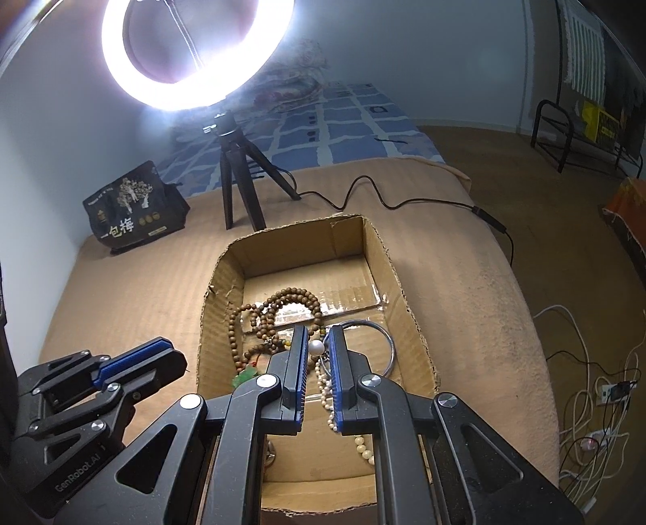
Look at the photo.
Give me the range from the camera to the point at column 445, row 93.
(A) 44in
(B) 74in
(A) 44in
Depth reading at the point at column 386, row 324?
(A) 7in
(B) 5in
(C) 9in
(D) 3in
(C) 9in
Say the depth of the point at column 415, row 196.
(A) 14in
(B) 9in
(A) 14in
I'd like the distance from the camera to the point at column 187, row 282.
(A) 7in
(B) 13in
(B) 13in
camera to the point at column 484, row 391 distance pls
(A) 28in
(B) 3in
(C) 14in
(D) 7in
(D) 7in
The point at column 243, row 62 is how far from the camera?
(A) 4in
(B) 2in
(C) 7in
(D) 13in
(C) 7in
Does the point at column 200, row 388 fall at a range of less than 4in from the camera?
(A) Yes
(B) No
(B) No
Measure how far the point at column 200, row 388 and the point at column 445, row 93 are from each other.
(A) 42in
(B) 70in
(B) 70in
